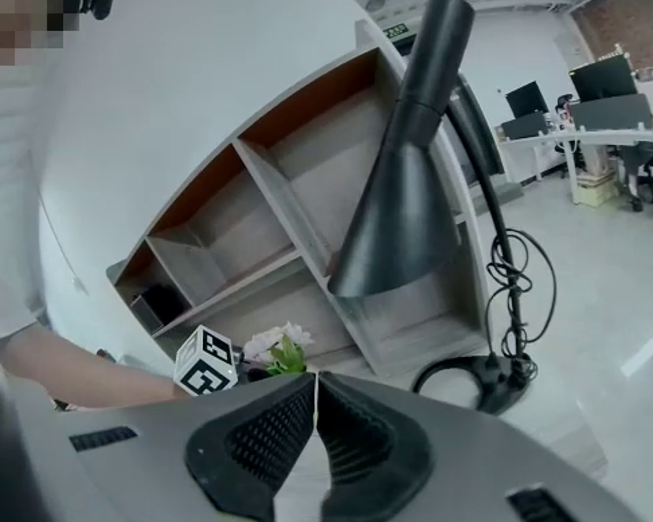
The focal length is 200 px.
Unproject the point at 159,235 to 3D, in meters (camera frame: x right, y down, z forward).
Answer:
(-0.396, -0.067, 0.400)

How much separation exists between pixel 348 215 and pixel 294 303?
27.6cm

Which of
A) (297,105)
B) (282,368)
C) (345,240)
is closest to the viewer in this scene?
(345,240)

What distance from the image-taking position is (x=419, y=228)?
0.526ft

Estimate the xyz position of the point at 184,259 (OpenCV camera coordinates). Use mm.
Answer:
(-354, -8, 446)

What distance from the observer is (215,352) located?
24.2 centimetres

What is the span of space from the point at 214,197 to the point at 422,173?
1.566 feet

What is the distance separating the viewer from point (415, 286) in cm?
47.0

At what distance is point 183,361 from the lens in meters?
0.220

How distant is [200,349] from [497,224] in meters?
0.371

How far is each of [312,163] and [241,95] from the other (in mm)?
236

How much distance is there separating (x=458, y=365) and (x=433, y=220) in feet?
1.120

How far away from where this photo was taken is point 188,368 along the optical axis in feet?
0.685

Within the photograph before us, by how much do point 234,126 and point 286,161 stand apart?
0.159 m

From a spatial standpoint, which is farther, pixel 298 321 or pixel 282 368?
pixel 298 321

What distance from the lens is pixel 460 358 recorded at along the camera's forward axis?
1.109ft

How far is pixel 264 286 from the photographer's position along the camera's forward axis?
51.3cm

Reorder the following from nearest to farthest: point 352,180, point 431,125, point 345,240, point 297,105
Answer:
point 431,125 → point 345,240 → point 297,105 → point 352,180

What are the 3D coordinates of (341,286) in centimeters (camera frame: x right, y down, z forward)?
(1.5, 2.5, 20.0)

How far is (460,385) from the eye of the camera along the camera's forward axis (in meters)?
0.302

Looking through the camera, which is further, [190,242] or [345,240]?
[190,242]

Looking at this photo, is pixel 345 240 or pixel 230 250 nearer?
pixel 345 240

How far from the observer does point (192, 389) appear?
0.696 ft
